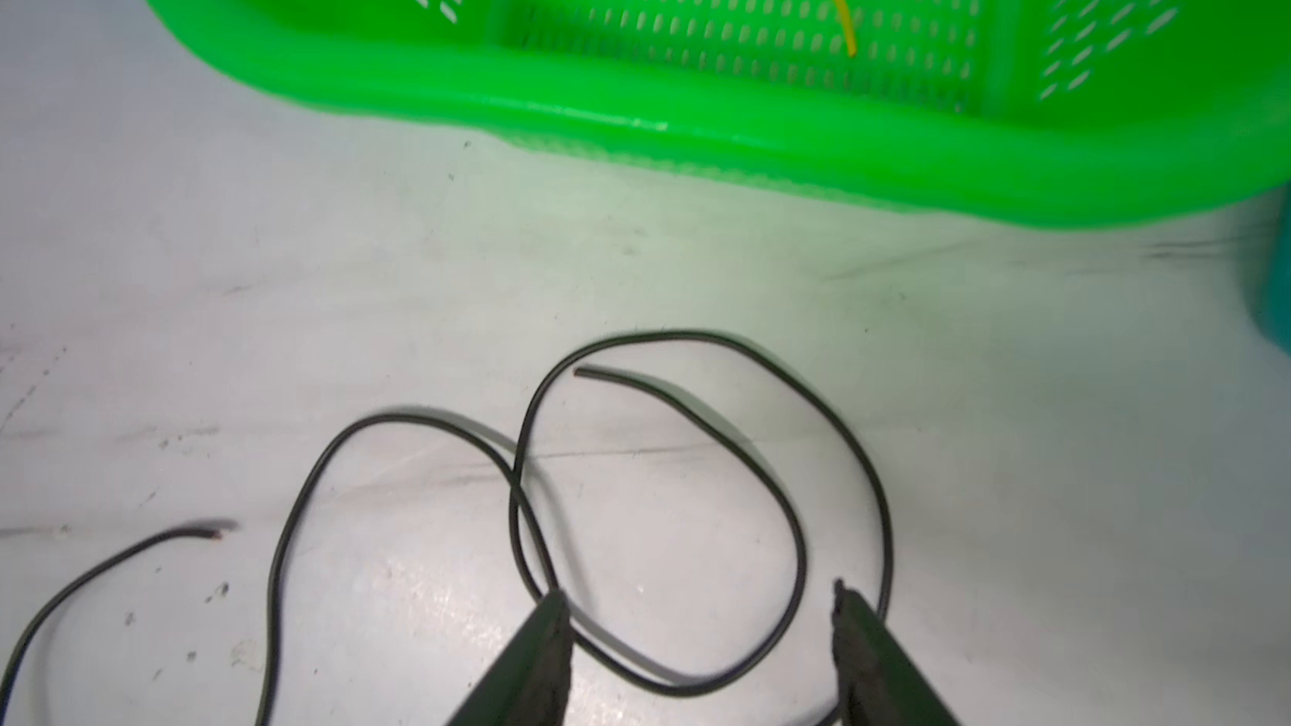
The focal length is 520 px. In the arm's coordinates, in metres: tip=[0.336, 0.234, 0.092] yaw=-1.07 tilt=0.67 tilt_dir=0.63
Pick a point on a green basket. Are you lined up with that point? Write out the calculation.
Green basket: at (1122, 55)
Spot straight below the gripper: (729, 549)
Offset right in the image ≈ 0.106 m
Offset up in the image ≈ 0.125 m
Image right, in the arm's axes = (cos(yaw), sin(yaw)) = (cos(-1.07), sin(-1.07)) = (0.480, -0.877)
Image up, in the arm's axes = (-sin(yaw), cos(yaw)) = (0.877, 0.480)
Move = offset right × image right + offset up × image up = 0.106 × (0.480, -0.877) + 0.125 × (0.877, 0.480) = (0.161, -0.033) m
Goal = tip + move = (0.336, 0.234) + (0.161, -0.033) = (0.497, 0.201) m
Length of the move = √(0.161² + (-0.033)²) = 0.164 m
Lined up (within 0.02 m)? 0.164 ≥ 0.02, so no
